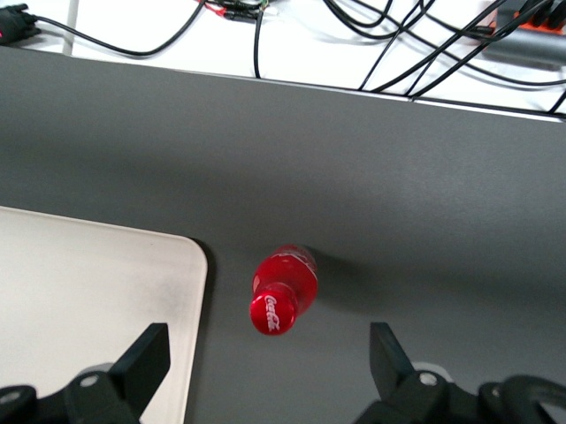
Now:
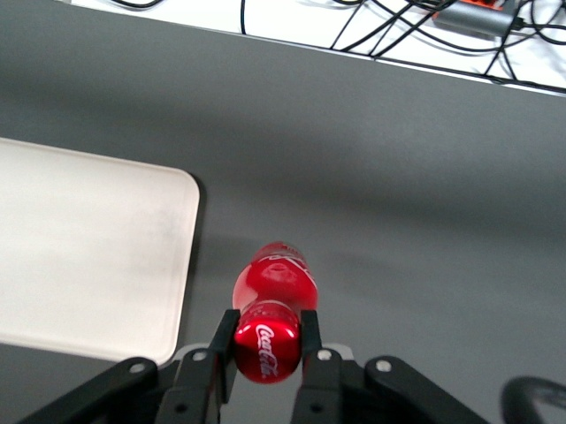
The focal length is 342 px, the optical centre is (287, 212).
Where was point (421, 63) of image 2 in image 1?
[471, 101]
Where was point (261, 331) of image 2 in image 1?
moved
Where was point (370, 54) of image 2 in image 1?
[408, 94]
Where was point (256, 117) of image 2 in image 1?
[273, 172]
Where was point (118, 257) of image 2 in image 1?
[114, 339]
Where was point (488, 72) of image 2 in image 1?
[556, 109]
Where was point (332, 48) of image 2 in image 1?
[362, 89]
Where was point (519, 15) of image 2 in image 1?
out of view
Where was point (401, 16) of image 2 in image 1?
[446, 49]
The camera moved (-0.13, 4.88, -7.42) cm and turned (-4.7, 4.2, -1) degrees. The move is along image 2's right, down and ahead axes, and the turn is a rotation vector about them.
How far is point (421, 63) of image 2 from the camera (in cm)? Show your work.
Match in image 1: (471, 101)
Lens distortion: small
Without the rotation = (471, 101) rotated by (4.7, -4.2, 1) degrees = (447, 77)
Parallax in x = 447 - 421 = 26 px
Pixels from centre = 447 - 287 = 160 px
Depth = (focal length · move right - pixels from centre · move ahead) / parallax = (342 · (-0.13) - 160 · (-7.42)) / 26 = (-44.46 - (-1187.2)) / 26 = 1142.74 / 26 = 44.0 cm
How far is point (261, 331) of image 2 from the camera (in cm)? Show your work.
Match in image 1: it moved, so can't triangulate
Estimated depth ≈ 12.7 cm
